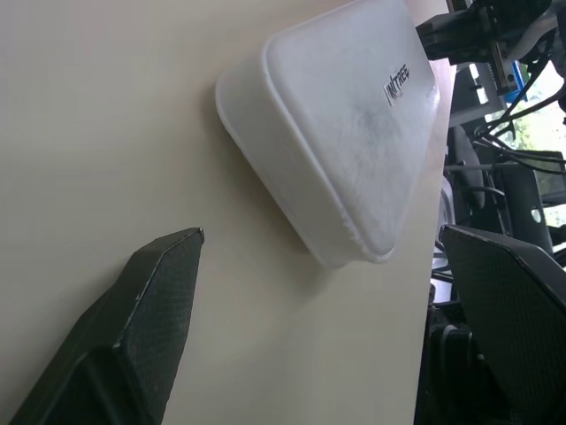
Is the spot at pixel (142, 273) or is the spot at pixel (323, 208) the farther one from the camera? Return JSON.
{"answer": "spot at pixel (323, 208)"}
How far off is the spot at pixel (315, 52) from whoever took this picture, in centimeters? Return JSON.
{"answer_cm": 11}
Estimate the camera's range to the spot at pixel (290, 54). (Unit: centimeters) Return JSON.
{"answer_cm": 10}
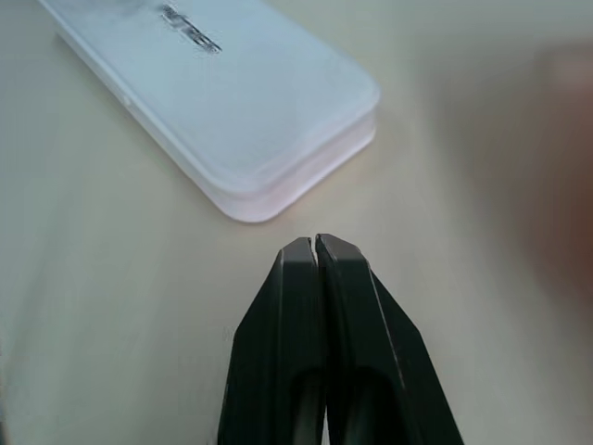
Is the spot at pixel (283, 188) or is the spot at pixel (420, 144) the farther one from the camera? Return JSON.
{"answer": "spot at pixel (420, 144)"}
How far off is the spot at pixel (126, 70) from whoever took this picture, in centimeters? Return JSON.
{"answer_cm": 15}
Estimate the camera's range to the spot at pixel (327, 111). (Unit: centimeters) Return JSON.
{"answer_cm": 13}
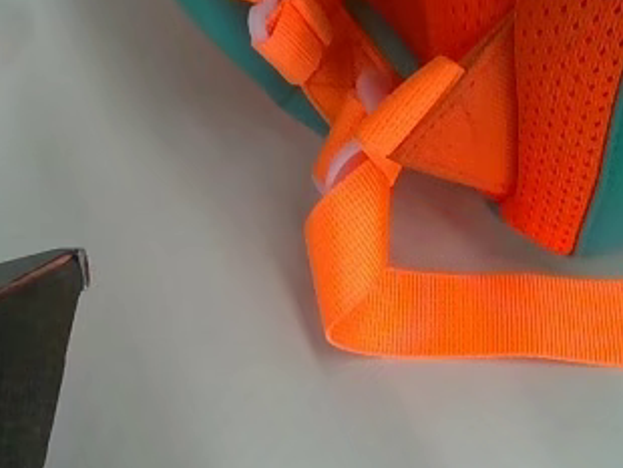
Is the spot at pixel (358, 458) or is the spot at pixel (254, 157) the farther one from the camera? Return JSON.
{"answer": "spot at pixel (254, 157)"}
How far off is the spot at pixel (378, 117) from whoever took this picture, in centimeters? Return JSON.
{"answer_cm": 16}
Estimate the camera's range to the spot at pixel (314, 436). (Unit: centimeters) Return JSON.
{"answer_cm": 17}
